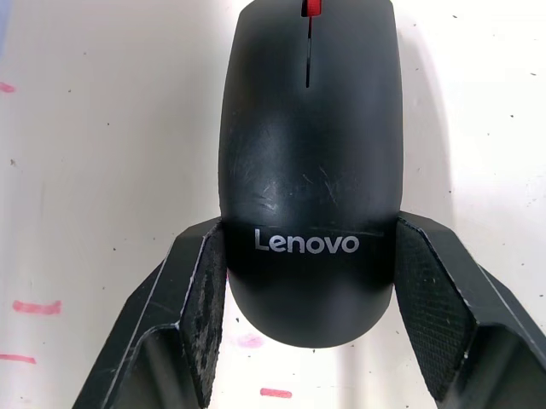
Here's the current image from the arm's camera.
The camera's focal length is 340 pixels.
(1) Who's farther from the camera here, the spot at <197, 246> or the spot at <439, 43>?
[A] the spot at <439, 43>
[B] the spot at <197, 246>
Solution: A
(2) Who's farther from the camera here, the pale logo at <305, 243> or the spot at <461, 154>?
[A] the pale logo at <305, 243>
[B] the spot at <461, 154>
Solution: B
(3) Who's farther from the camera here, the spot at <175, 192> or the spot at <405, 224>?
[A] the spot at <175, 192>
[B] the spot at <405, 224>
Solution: A
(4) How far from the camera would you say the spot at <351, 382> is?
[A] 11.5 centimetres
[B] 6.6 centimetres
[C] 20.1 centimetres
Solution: A
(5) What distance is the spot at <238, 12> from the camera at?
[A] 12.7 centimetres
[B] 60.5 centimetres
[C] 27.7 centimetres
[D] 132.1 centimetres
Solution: A
